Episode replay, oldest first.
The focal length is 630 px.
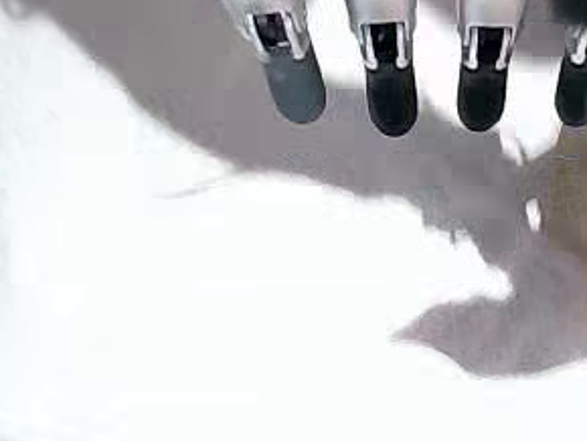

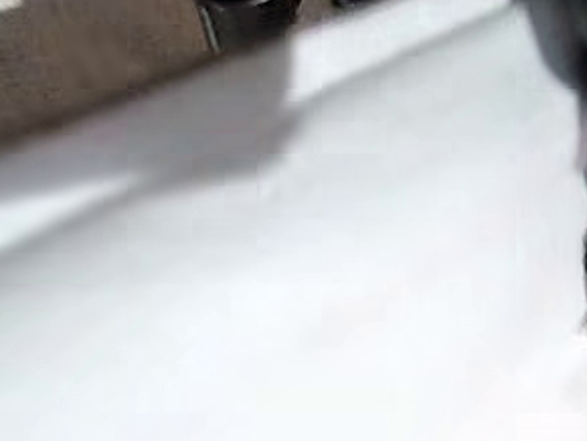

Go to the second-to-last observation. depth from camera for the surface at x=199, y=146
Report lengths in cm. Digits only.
47

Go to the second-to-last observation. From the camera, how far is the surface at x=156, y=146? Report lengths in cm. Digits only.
47

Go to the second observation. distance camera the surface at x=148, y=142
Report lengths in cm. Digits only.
8

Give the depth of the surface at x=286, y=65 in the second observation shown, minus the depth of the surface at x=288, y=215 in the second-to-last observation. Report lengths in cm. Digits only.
-39

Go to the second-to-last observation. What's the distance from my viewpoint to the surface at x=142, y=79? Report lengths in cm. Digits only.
46

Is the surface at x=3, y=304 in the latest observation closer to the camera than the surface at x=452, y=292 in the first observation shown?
yes

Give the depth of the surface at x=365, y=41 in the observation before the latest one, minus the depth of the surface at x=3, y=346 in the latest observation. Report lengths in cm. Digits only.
10

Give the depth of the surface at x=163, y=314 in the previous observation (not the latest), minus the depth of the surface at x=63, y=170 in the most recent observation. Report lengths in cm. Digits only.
45

